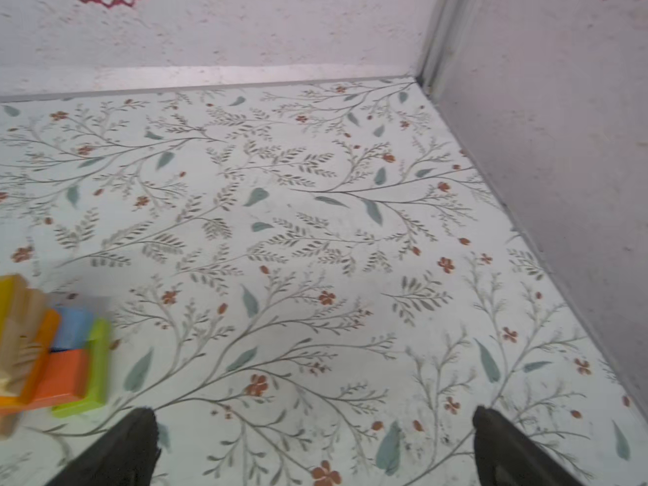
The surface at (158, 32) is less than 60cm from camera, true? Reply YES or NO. YES
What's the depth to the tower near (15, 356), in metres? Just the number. 0.192
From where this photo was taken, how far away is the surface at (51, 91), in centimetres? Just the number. 43.6
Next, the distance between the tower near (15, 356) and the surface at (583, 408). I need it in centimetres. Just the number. 40.6
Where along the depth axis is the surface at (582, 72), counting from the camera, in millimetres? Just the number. 348
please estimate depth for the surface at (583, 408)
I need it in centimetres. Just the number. 27.3
